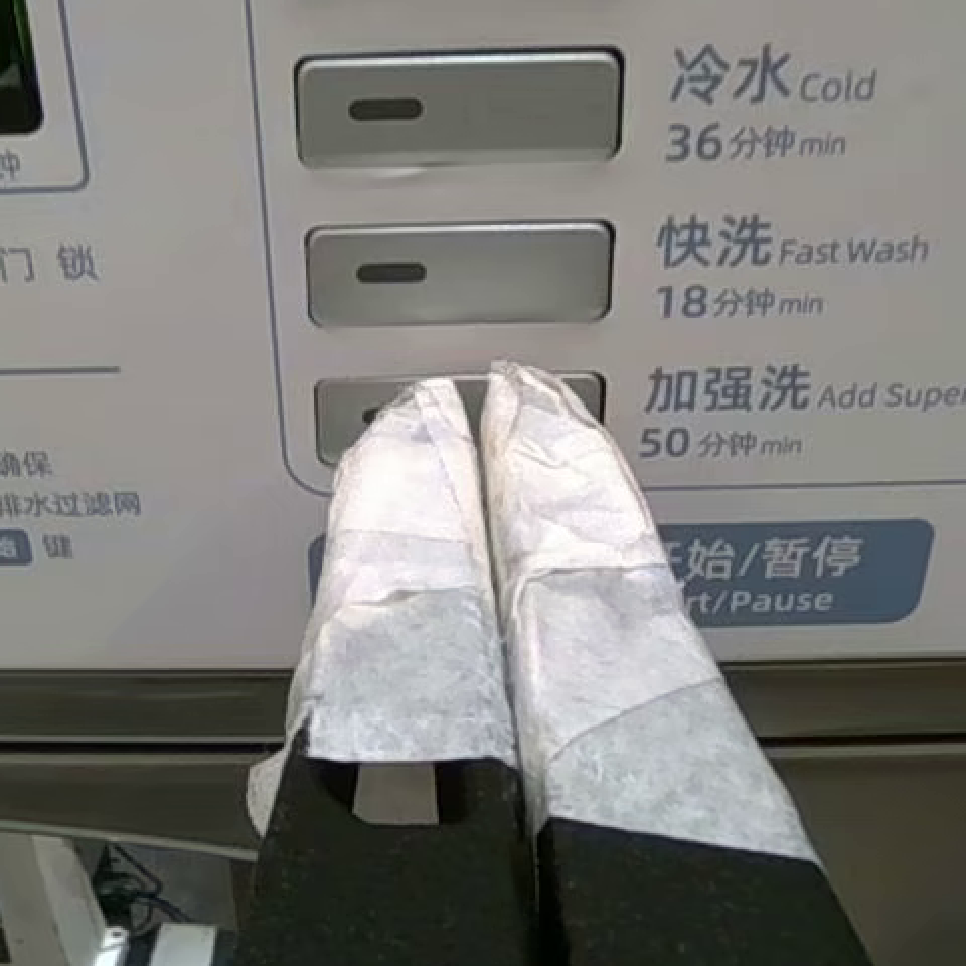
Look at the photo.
Question: Estimate depth: the lowest grey button at 518,103. Report lengths in millimeters.
Answer: 122 mm.

Question: How long is the lowest grey button at 518,103 please? Report lengths in millimeters.
Answer: 30 mm.

